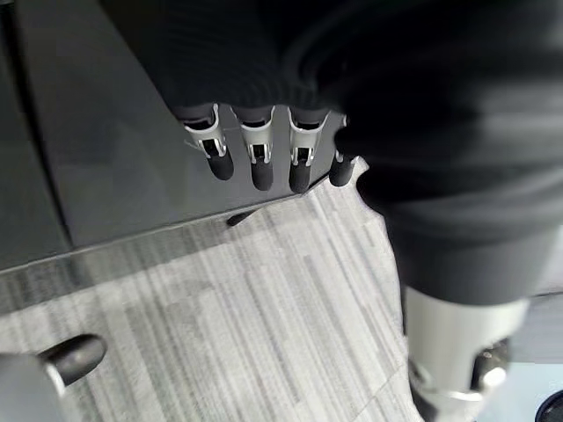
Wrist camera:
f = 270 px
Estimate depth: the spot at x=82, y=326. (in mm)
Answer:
506mm.
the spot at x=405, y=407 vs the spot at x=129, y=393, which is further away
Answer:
The spot at x=405, y=407.
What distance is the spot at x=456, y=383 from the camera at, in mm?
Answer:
89mm.
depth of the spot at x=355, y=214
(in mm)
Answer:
1000mm.
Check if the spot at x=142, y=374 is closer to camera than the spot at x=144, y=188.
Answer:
No.
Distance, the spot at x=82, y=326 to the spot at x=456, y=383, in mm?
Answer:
613mm.
